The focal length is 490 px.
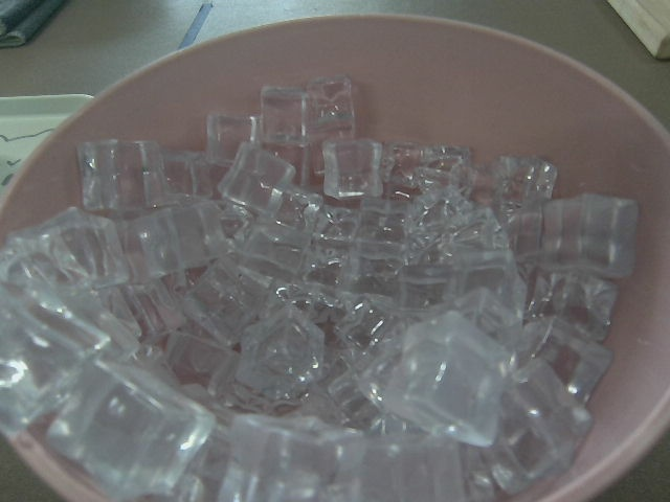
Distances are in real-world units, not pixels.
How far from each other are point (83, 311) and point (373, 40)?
15.7cm

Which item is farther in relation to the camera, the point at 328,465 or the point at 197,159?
the point at 197,159

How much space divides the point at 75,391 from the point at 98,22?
0.449 metres

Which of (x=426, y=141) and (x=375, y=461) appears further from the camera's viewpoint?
(x=426, y=141)

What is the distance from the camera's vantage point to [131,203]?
0.176 meters

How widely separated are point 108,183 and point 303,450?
12.1 centimetres

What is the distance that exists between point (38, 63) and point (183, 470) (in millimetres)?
426

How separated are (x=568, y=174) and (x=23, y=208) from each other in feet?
0.605

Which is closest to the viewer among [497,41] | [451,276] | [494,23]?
[451,276]

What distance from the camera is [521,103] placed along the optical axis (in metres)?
0.191

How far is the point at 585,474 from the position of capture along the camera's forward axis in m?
0.092

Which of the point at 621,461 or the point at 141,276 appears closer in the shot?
the point at 621,461

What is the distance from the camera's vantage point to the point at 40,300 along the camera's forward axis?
0.397 feet

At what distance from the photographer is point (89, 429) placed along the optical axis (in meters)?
0.102

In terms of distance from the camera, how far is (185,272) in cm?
18.2

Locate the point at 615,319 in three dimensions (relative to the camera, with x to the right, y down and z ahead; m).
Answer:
(0.084, 0.020, 0.146)

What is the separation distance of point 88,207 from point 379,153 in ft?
0.386

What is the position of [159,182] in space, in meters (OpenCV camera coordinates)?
(-0.066, -0.027, 0.183)

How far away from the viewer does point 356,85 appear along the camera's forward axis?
0.717 ft

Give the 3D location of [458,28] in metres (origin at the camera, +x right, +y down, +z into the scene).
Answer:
(0.049, -0.090, 0.194)

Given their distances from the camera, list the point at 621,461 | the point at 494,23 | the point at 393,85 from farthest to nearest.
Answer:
the point at 494,23 > the point at 393,85 > the point at 621,461

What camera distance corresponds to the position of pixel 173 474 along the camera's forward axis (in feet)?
0.330

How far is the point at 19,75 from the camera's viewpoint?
1.297 feet
